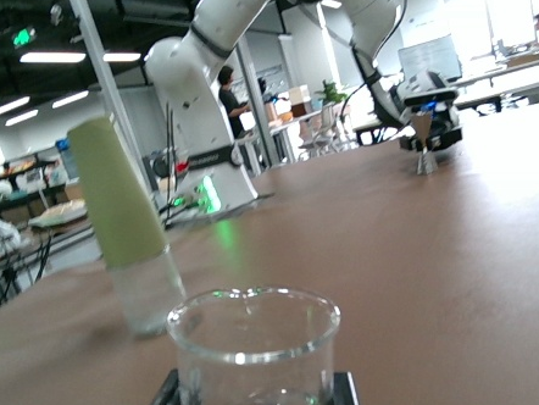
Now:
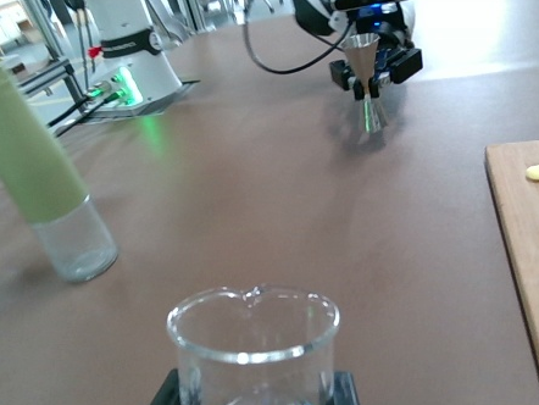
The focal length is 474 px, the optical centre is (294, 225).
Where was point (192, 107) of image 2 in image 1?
[265, 211]
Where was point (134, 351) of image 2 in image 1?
hidden
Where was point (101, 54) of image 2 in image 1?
[187, 168]
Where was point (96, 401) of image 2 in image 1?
out of view
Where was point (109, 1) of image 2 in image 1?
[201, 120]
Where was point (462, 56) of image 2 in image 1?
[534, 150]
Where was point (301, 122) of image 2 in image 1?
[376, 208]
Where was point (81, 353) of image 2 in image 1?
[145, 391]
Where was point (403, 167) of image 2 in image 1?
[489, 225]
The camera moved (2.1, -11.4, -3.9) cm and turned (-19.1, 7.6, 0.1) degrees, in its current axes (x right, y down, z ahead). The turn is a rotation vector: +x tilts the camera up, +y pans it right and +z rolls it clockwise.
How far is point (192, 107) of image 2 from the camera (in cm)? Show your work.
Same point in image 1: (265, 211)
Lens distortion: small
Corrected for the turn = (265, 211) rotated by (19.1, -7.6, -0.1) degrees = (196, 43)
Disparity in y = 43 - 107 = -64 px
Pixels from centre = 43 - 225 = -182 px
Depth = (focal length * move down - pixels from centre * move ahead) / disparity = (474 * (-11.4) - (-182) * (-3.9)) / (-64) = (-5403.6 - 709.8) / (-64) = -6113.4 / (-64) = 95.5 cm
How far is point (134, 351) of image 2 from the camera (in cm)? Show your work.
Same point in image 1: hidden, so can't triangulate
Depth ≈ 42.7 cm
